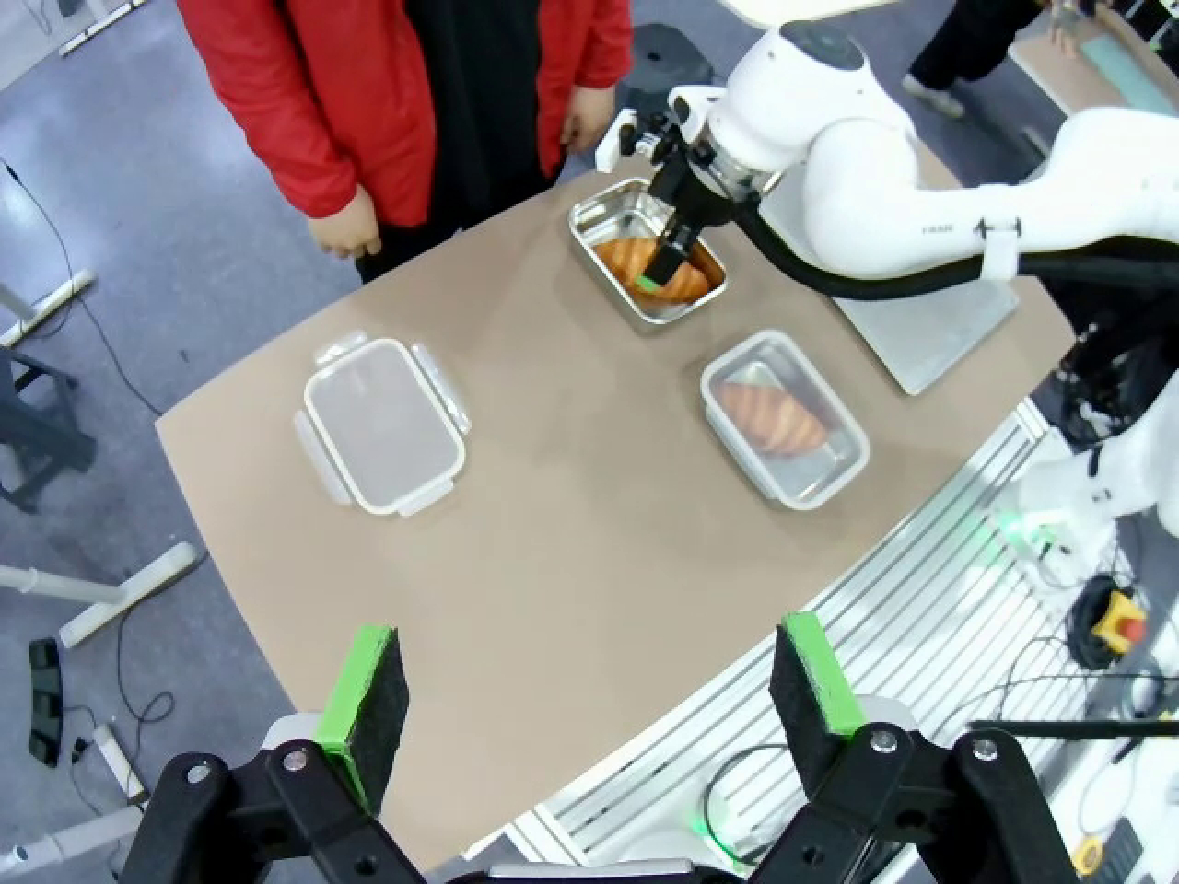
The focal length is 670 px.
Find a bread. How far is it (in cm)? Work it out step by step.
Location: (770, 418)
Edges: (736, 383), (805, 452)
Apparent span = sqrt((805 - 736)**2 + (452 - 383)**2) = 98 px
True span ~ 11.3 cm
Depth = focal length * true span / apparent span = 670 * 11.3 / 98 = 77.3 cm
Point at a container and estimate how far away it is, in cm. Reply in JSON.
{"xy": [767, 360], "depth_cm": 75.6}
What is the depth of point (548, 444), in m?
0.723
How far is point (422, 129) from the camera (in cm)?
66.1
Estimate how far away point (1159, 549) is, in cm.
93.9
